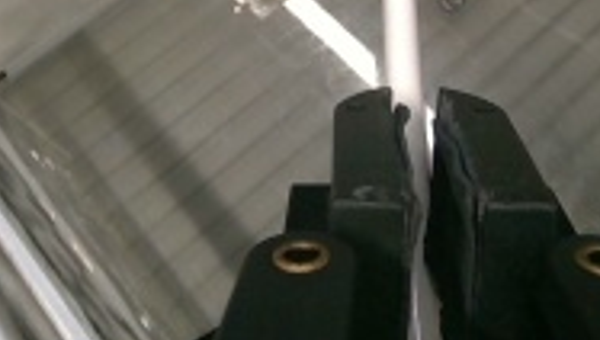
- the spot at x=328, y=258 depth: 6.9cm
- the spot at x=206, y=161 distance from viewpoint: 20.2cm
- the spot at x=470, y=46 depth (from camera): 20.3cm
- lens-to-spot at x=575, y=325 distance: 6.2cm
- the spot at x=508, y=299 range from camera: 7.5cm
